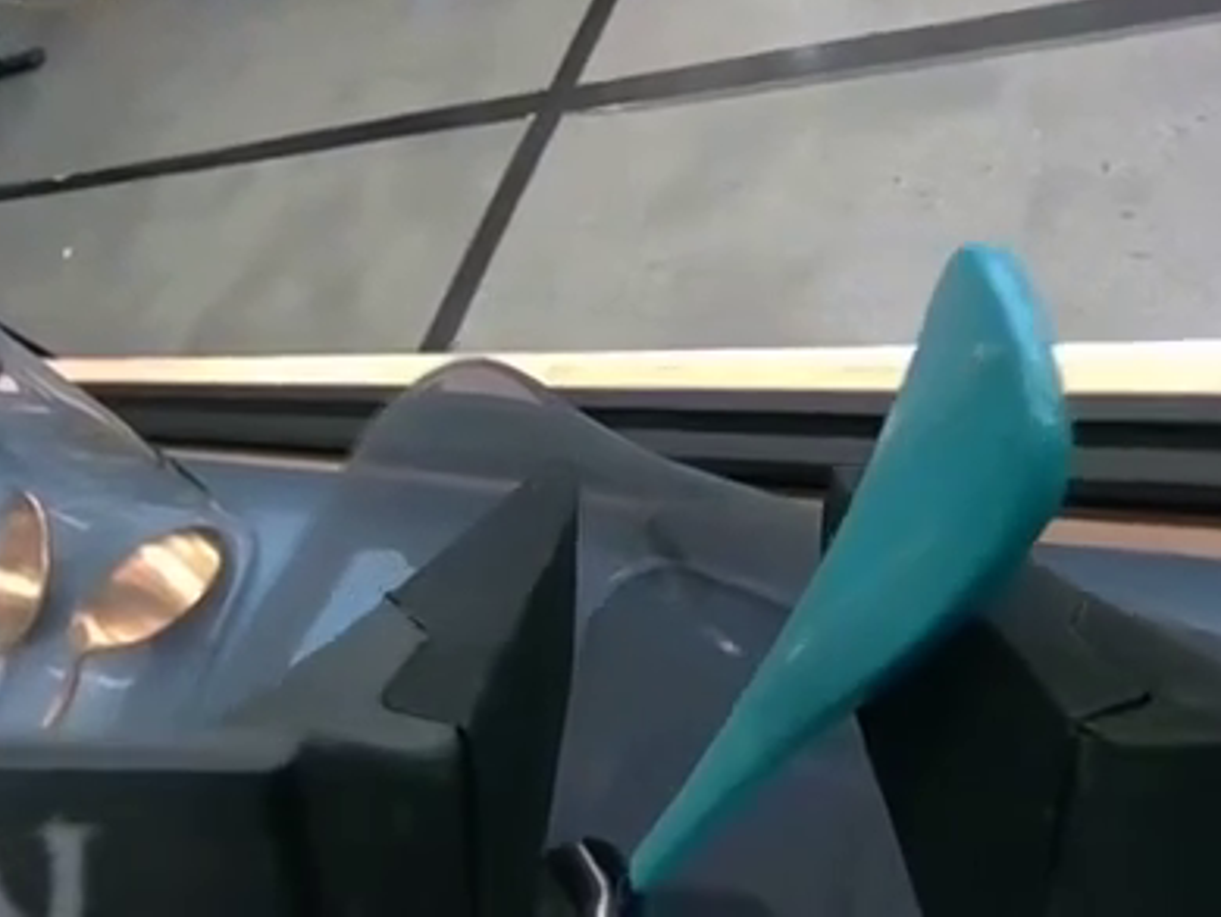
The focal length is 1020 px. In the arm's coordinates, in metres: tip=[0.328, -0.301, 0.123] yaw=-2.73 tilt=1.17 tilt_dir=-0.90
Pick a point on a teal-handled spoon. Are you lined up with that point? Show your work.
Teal-handled spoon: at (968, 464)
Where the gripper would land if lowered straight down: (1008, 807)
Gap right in the image ≈ 0.031 m, after correcting for the viewing angle (in raw pixels, the point is left of the landing spot)
Gap up in the image ≈ -0.020 m, after correcting for the viewing angle (in raw pixels, the point is above the landing spot)
Image right, in the arm's axes = (cos(yaw), sin(yaw)) = (cos(-2.73), sin(-2.73)) = (-0.916, -0.400)
Image up, in the arm's axes = (-sin(yaw), cos(yaw)) = (0.400, -0.916)
Move = gap right * image right + gap up * image up = 0.031 * (-0.916, -0.400) + (-0.020) * (0.400, -0.916) = (-0.036, 0.006) m
Target = tip + move = (0.328, -0.301) + (-0.036, 0.006) = (0.292, -0.295) m
Distance to move = sqrt((-0.036)^2 + 0.006^2) = 0.036 m
Lined up (within 0.02 m)? 0.036 >= 0.02, so no
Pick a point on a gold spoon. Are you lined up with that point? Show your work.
Gold spoon: at (154, 586)
Where the gripper would land if lowered straight down: (1008, 807)
Gap right in the image ≈ -0.243 m
Gap up in the image ≈ 0.102 m
Image right, in the arm's axes = (cos(yaw), sin(yaw)) = (cos(-2.73), sin(-2.73)) = (-0.916, -0.400)
Image up, in the arm's axes = (-sin(yaw), cos(yaw)) = (0.400, -0.916)
Move = gap right * image right + gap up * image up = -0.243 * (-0.916, -0.400) + 0.102 * (0.400, -0.916) = (0.263, 0.004) m
Target = tip + move = (0.328, -0.301) + (0.263, 0.004) = (0.591, -0.297) m
Distance to move = sqrt(0.263^2 + 0.004^2) = 0.263 m
Lined up (within 0.02 m)? 0.263 >= 0.02, so no
